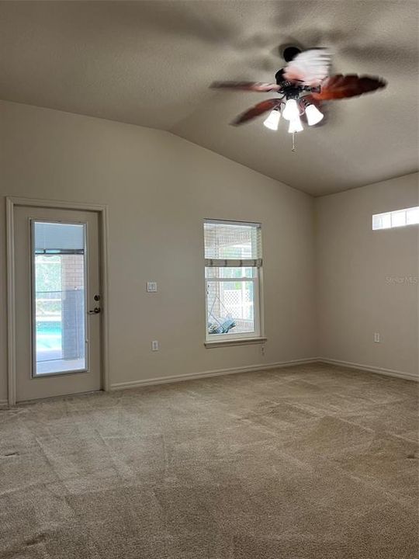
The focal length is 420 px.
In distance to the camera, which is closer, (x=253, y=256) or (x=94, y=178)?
(x=94, y=178)

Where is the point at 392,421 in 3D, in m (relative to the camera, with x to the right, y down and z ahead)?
(1.48, 1.15, 3.41)

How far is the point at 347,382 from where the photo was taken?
4.80m

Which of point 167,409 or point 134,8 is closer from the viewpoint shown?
point 134,8

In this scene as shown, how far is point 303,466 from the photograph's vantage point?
8.52 ft

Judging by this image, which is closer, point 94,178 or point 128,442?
point 128,442

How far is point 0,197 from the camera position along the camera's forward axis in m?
4.08

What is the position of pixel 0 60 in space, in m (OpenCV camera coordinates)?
(-1.67, -1.74, 3.36)

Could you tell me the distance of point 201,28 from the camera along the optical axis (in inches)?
115

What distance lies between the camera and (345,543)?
6.02ft

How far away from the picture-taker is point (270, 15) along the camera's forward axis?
274 centimetres

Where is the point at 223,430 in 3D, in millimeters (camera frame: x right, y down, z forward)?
(105, 1168, 3260)

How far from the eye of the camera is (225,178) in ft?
17.7

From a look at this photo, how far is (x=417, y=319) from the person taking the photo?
482cm

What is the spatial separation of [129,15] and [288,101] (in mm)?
1213

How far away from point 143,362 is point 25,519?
2.74 meters

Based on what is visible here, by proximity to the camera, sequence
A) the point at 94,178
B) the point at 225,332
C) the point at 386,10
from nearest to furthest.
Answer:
the point at 386,10
the point at 94,178
the point at 225,332

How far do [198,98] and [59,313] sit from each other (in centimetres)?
257

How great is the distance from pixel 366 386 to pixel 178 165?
332cm

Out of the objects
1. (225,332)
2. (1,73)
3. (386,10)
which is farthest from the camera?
(225,332)

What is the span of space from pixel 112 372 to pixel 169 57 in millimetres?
3116

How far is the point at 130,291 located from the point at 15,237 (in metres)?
1.30

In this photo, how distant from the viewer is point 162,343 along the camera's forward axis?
16.1ft
